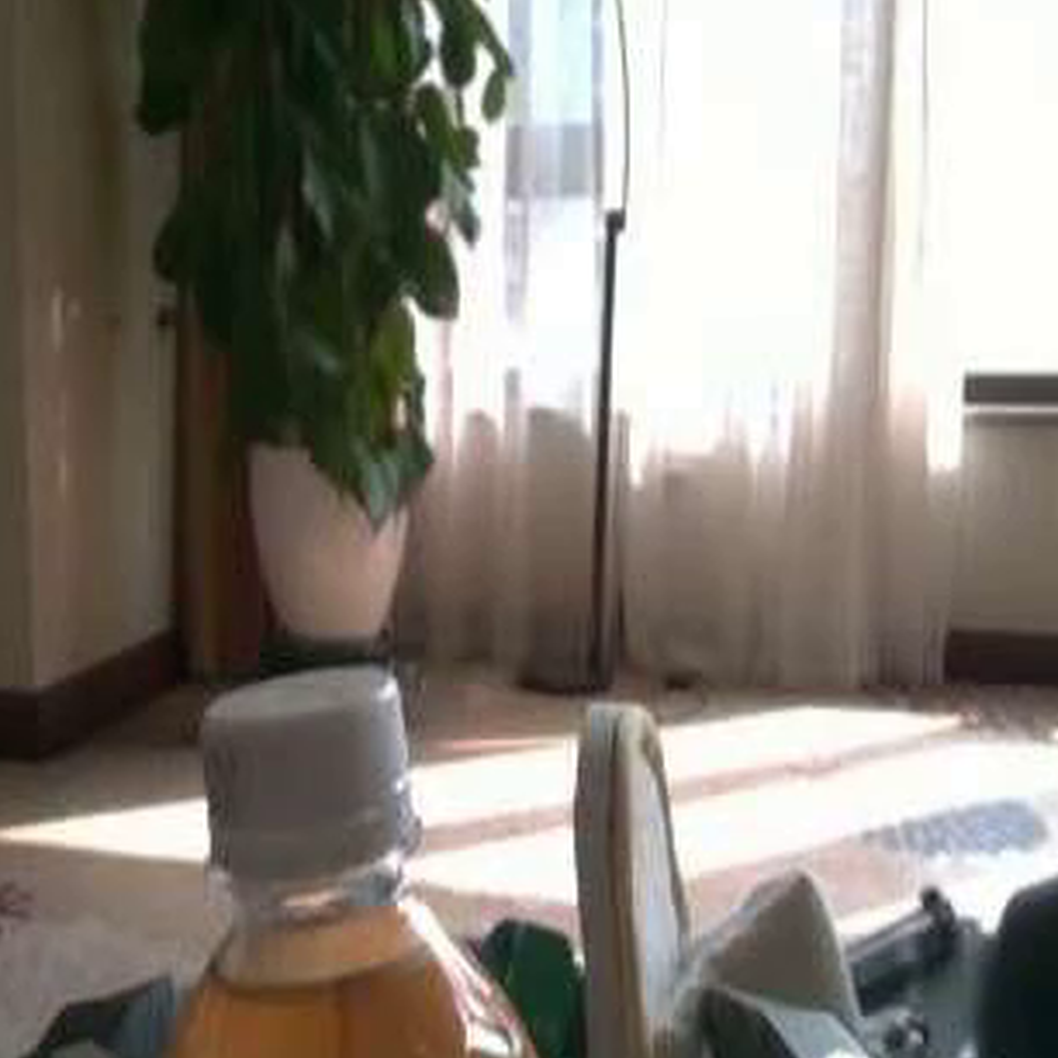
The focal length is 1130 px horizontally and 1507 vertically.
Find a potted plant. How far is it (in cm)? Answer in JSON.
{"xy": [319, 50], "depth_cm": 191.1}
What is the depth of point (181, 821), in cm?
171.1
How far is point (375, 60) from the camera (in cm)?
200.9
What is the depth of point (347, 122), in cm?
197.7
